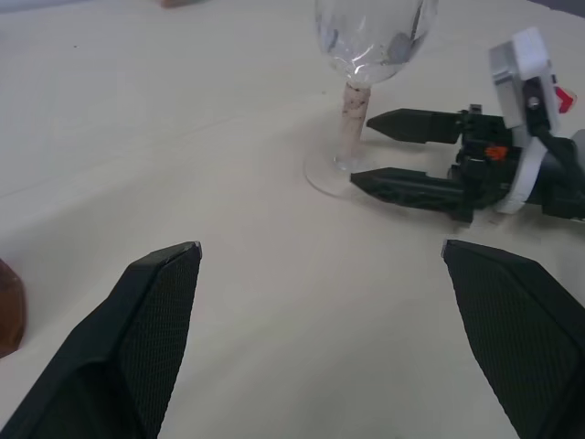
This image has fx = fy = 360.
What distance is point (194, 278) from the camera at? 10 centimetres.
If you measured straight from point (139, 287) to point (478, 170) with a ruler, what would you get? 22 centimetres.
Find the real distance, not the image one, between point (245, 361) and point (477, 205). 18 centimetres.
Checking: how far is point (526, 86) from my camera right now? 20 centimetres.
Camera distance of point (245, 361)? 19 centimetres.
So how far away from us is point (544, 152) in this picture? 22 centimetres.
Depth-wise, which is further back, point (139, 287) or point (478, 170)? Point (478, 170).
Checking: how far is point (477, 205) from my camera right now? 24 centimetres.
